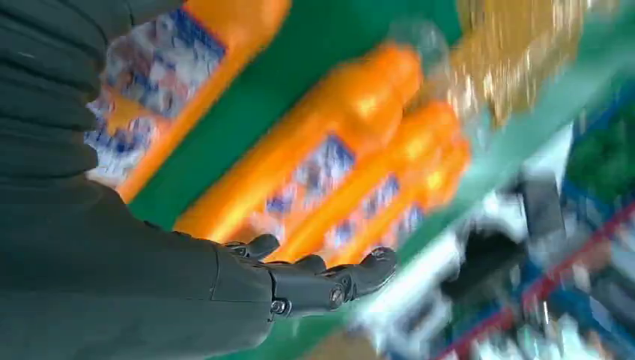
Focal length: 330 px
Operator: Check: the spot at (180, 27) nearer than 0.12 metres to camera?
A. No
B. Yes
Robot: A
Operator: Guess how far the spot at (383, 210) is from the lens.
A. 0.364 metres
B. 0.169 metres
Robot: A
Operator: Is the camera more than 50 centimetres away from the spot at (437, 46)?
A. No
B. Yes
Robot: A
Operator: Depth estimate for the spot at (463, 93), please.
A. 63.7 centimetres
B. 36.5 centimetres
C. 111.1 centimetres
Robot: B
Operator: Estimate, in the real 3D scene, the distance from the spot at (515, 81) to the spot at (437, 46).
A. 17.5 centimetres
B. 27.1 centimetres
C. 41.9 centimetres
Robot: A
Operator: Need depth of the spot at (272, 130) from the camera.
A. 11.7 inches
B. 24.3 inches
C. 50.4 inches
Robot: A
